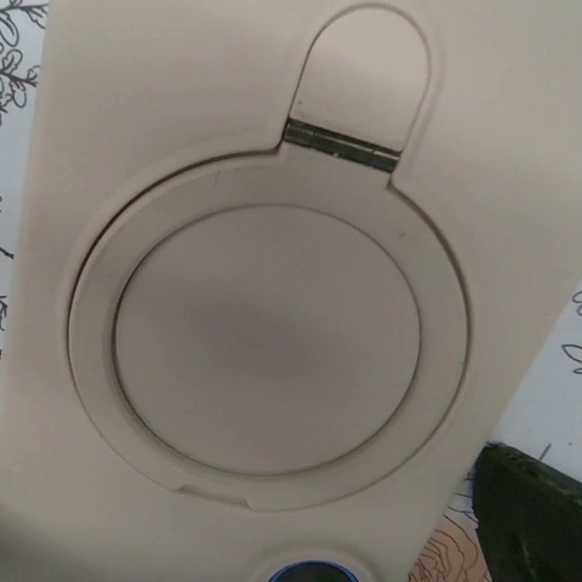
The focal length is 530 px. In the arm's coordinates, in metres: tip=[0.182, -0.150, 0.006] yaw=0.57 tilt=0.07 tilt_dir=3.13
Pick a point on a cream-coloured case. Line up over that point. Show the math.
Cream-coloured case: at (332, 172)
Going straight down, the gripper lands at: (225, 479)
Gap right in the image ≈ 0.015 m
Gap up in the image ≈ 0.056 m
Image right, in the arm's axes = (cos(yaw), sin(yaw)) = (cos(0.57), sin(0.57)) = (0.842, 0.540)
Image up, in the arm's axes = (-sin(yaw), cos(yaw)) = (-0.540, 0.842)
Move = gap right * image right + gap up * image up = 0.015 * (0.842, 0.540) + 0.056 * (-0.540, 0.842) = (-0.018, 0.055) m
New position = tip + move = (0.182, -0.150) + (-0.018, 0.055) = (0.164, -0.095) m
Distance to move = sqrt((-0.018)^2 + 0.055^2) = 0.058 m
Already lined up (within 0.02 m)? 0.058 >= 0.02, so no
